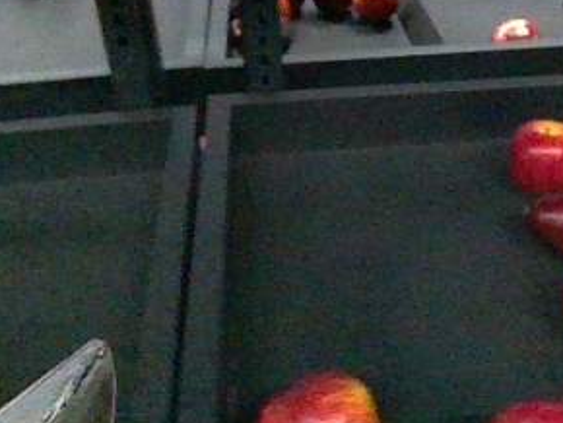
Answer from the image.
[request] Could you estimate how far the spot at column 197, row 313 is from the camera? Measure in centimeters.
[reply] 60.9 cm
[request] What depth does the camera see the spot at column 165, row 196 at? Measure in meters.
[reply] 0.759 m
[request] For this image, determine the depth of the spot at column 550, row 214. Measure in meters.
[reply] 0.748 m
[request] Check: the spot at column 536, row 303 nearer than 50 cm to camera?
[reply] No
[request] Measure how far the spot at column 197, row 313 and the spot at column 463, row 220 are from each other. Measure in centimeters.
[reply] 33.6 cm
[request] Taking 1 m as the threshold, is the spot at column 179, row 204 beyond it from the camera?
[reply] No
